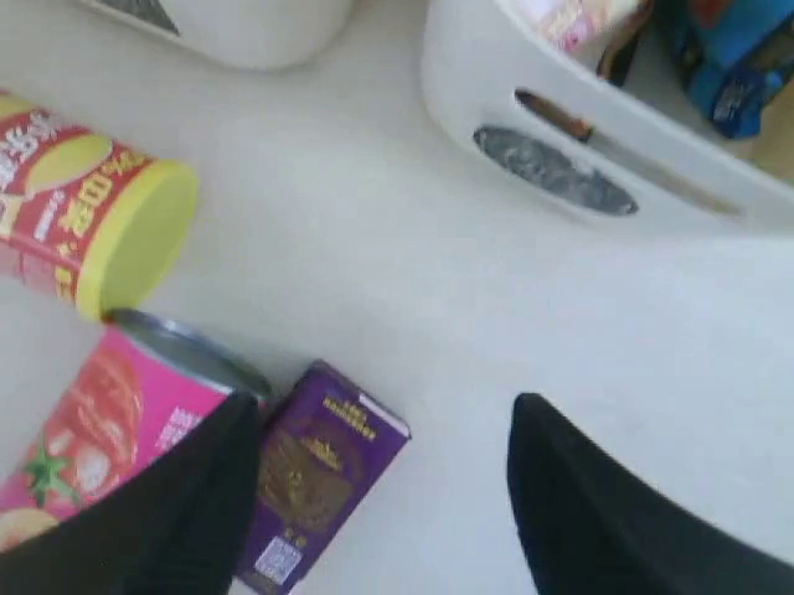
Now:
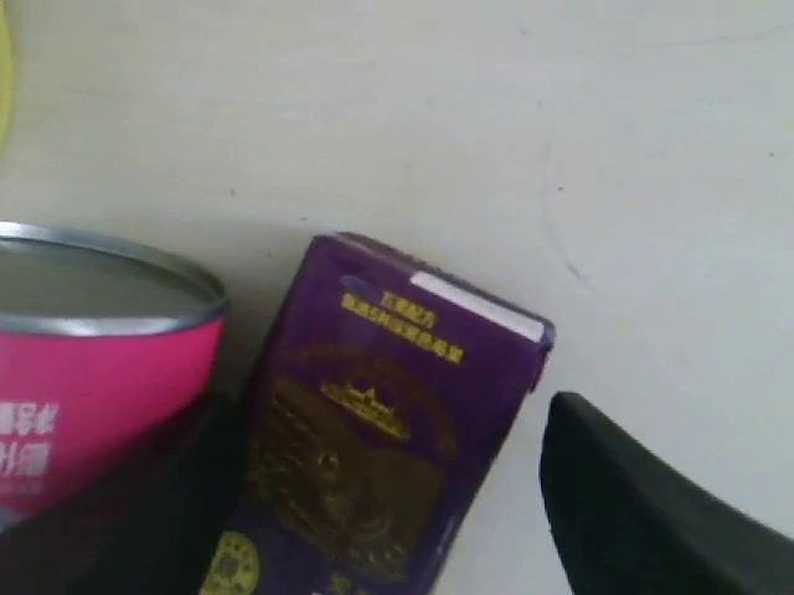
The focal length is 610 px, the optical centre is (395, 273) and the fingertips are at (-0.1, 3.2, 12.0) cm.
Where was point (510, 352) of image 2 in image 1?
[394, 439]
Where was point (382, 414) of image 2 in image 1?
[330, 456]
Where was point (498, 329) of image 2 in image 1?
[391, 428]
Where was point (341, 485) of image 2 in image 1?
[300, 487]
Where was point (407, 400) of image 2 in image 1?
[344, 452]
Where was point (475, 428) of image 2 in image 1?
[369, 471]
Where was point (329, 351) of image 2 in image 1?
[309, 422]
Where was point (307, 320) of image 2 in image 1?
[306, 405]
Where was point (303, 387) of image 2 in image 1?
[291, 437]
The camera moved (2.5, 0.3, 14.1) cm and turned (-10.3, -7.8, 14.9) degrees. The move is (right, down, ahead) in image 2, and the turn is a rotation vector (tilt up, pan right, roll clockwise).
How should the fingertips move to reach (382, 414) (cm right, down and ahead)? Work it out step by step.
In image 1: (330, 456)
Lens distortion: small
With the camera's turn undone = (330, 456) rotated by (10.3, 7.8, -14.9) degrees = (447, 342)
Disparity in y = 342 - 414 = -72 px
Pixels from centre = 342 - 273 = 69 px
Depth = (focal length * move down - pixels from centre * move ahead) / disparity = (610 * 0.3 - 69 * 14.1) / (-72) = (183 - 972.9) / (-72) = -789.9 / (-72) = 11.0 cm
Right of the camera = (x - centre x) * depth / focal length = (382 - 395) * 11.0 / 610 = -0.2 cm
Down from the camera = (y - centre y) * depth / focal length = (414 - 273) * 11.0 / 610 = 2.5 cm
From the fingertips = (right, down, depth) - fingertips = (-0.2, 2.5, 11.0) - (-0.1, 3.2, 12.0) = (-0.1, -0.7, -1.0) cm
Between the fingers? yes
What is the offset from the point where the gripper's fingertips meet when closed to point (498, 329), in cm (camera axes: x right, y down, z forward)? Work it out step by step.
In image 1: (391, 428)
Lens distortion: small, but the parallax is too slight for a reliable depth
Depth ~ 11.3 cm
Right of the camera = (x - centre x) * depth / focal length = (498 - 395) * 11.3 / 610 = 1.9 cm
Down from the camera = (y - centre y) * depth / focal length = (329 - 273) * 11.3 / 610 = 1.0 cm
From the fingertips = (right, down, depth) - fingertips = (1.9, 1.0, 11.3) - (-0.1, 3.2, 12.0) = (2.0, -2.2, -0.7) cm
Between the fingers? no
